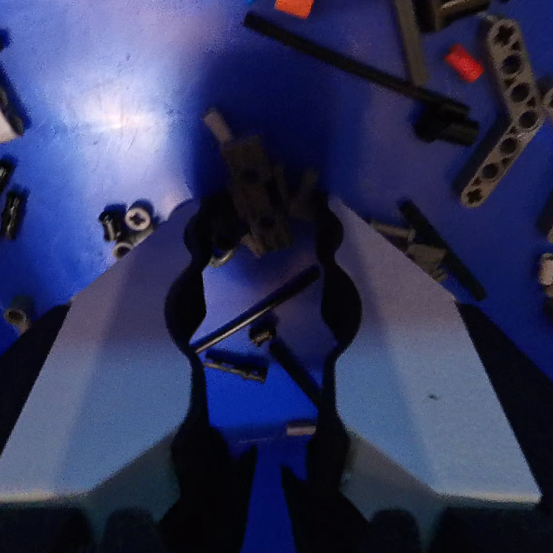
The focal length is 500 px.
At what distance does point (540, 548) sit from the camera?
0.195 ft

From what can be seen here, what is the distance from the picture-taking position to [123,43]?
0.412ft

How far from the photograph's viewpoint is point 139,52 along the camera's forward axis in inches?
5.00

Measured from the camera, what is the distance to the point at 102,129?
0.138 meters

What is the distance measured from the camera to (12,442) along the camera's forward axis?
6.9 centimetres

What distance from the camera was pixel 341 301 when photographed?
101mm

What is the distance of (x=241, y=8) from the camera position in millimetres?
122

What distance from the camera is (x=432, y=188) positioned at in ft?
0.494

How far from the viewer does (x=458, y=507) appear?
64 mm
